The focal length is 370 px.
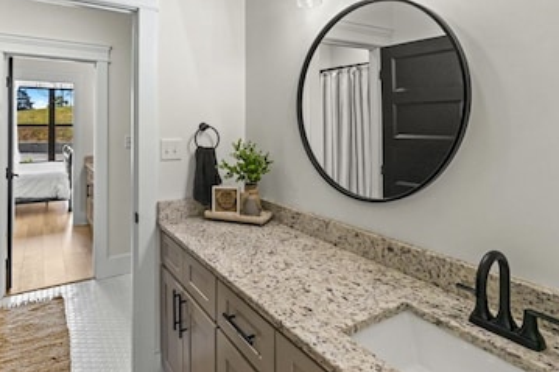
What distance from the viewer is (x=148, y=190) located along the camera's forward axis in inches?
77.1

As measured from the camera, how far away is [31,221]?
5.01 m

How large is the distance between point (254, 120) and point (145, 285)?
1113mm

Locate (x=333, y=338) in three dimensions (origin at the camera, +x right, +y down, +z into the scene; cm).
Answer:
(12, 36, 99)

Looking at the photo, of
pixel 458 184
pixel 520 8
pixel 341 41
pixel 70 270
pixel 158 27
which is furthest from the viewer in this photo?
pixel 70 270

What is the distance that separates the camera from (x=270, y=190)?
2.12 metres

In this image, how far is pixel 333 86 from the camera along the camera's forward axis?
1631 mm

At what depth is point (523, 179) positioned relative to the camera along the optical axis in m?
1.12

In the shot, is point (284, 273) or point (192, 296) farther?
point (192, 296)

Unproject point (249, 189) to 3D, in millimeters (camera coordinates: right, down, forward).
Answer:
(-181, 2, 2052)

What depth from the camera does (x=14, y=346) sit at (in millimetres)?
2334

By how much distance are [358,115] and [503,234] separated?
25.2 inches

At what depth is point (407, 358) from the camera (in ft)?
3.91

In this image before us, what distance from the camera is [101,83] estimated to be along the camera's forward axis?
318cm

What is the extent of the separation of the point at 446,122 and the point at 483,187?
23 cm

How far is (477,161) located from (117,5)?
1.76m

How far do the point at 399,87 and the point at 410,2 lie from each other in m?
0.30

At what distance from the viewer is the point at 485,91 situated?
116cm

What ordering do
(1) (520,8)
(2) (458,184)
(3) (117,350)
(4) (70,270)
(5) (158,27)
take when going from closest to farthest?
1. (1) (520,8)
2. (2) (458,184)
3. (5) (158,27)
4. (3) (117,350)
5. (4) (70,270)

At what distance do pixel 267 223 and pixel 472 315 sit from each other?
1097 millimetres

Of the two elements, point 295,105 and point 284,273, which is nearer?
point 284,273

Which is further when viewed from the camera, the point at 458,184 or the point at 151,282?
the point at 151,282

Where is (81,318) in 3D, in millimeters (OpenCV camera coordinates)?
(-1489, 961, 2735)
